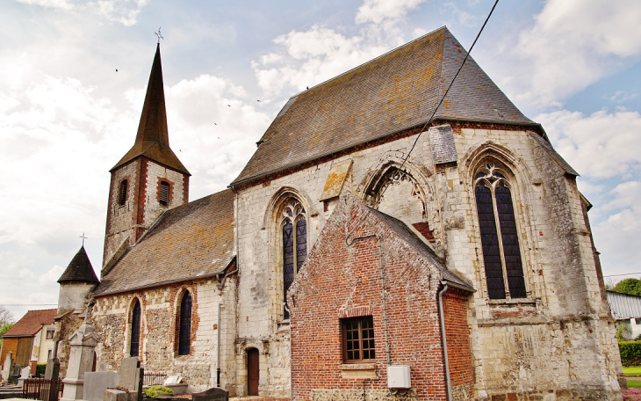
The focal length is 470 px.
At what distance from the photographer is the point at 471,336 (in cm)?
1176

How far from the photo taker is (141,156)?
93.8 ft

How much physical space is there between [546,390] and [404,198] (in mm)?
6494

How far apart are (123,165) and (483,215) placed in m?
23.7

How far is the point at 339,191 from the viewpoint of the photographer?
15180 millimetres

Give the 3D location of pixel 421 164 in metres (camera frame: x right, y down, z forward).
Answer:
(3.09, -1.08, 14.36)

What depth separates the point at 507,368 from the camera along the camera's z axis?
1224 centimetres

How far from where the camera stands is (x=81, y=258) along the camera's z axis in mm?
25859

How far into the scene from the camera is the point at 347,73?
21.9 m

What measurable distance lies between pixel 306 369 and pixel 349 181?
21.6ft

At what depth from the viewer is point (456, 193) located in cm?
1344

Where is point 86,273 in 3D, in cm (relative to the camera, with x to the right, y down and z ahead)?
(-1242, 389, 2498)

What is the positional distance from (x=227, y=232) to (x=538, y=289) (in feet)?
42.2

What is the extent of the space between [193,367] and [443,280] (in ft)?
38.6

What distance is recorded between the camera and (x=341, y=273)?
11.4 m

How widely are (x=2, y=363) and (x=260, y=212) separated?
42141 millimetres

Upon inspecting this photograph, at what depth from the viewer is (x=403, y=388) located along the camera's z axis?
9.70 meters

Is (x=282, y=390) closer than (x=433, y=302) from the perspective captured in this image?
No

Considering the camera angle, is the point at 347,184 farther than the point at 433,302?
Yes

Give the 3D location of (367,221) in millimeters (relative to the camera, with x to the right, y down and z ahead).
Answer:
(1131, 497, 11336)

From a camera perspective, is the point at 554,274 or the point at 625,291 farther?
the point at 625,291

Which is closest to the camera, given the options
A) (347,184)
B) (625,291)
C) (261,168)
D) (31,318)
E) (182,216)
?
(347,184)

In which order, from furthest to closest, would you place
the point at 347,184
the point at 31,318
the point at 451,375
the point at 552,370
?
the point at 31,318, the point at 347,184, the point at 552,370, the point at 451,375
